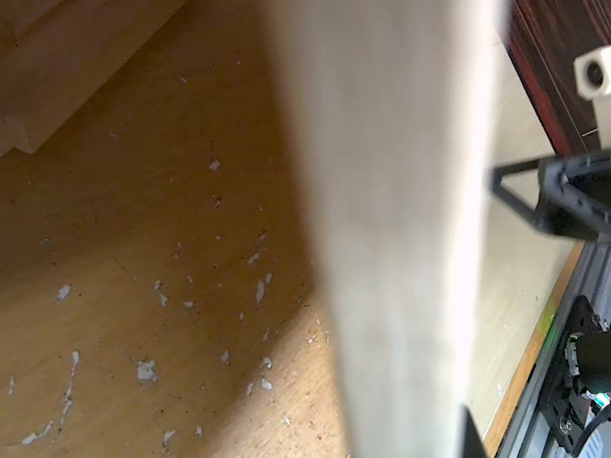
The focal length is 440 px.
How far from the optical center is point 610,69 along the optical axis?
0.253m

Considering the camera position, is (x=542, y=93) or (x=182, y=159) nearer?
(x=182, y=159)

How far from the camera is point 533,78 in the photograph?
645 millimetres

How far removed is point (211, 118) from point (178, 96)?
0.023 meters

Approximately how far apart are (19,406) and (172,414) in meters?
0.063

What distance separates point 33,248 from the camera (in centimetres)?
24.1

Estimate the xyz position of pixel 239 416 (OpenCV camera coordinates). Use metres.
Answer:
(-0.033, 0.097, 0.276)

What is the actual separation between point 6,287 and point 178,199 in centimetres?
8.4

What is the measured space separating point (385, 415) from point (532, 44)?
0.729m

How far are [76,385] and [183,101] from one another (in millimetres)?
155

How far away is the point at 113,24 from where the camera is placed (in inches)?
10.73

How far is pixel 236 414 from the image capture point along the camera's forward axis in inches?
10.84

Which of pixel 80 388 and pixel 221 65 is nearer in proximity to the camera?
pixel 80 388

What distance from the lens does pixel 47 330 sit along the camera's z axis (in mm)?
238

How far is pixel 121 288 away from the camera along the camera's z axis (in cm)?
25.7

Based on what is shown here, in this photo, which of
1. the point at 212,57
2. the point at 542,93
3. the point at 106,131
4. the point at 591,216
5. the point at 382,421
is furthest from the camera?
the point at 542,93

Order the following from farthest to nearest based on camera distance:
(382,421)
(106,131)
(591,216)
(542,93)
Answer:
(542,93), (106,131), (591,216), (382,421)

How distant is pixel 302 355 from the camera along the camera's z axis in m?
0.305

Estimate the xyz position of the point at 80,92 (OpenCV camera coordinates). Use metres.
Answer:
(-0.115, -0.070, 0.260)

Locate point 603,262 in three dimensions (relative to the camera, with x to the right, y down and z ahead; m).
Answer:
(0.470, 0.054, 0.617)

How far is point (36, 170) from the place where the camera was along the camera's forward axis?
0.813ft

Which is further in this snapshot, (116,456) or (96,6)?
(96,6)

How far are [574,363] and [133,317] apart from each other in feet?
1.513
